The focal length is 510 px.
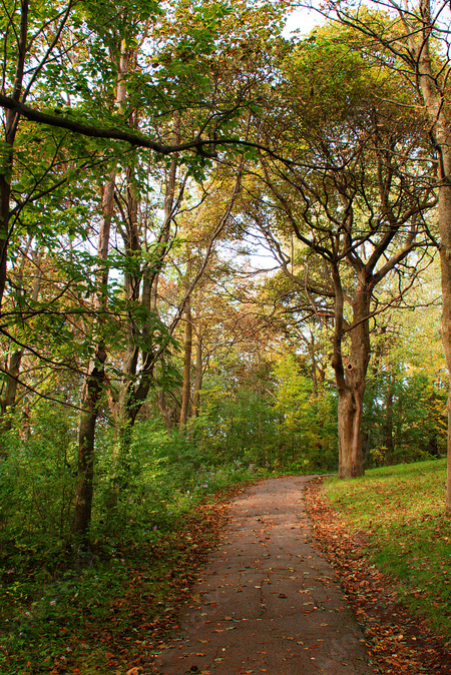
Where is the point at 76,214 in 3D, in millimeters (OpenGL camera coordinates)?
(-1509, 1256, -5220)

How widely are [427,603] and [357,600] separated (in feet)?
3.26

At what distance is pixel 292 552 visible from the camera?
28.5 ft

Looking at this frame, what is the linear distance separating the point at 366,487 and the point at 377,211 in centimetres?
934

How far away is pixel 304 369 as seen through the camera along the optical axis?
27.3 meters

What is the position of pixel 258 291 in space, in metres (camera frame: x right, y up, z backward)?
(1.47, 2.04, -22.52)

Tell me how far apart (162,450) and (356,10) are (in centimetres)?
1110

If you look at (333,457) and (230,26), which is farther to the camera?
(333,457)

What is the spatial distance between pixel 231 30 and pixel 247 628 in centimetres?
1092

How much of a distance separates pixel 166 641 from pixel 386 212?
1232cm

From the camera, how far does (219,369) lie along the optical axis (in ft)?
93.3

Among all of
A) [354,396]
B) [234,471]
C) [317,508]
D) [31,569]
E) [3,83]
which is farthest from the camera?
[234,471]

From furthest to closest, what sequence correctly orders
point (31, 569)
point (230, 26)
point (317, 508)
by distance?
point (317, 508) → point (230, 26) → point (31, 569)

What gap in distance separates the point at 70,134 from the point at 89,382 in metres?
2.97

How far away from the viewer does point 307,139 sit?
1294 centimetres

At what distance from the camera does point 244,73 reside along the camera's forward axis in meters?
11.6

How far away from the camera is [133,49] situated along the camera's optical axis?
712cm

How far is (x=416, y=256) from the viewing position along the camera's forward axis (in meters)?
28.8

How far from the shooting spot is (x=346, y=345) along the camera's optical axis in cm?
2851

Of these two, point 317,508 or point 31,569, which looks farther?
point 317,508

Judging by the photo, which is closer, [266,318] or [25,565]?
[25,565]

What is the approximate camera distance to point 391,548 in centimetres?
778

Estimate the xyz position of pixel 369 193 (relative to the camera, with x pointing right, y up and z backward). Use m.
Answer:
(4.57, 4.57, -15.84)
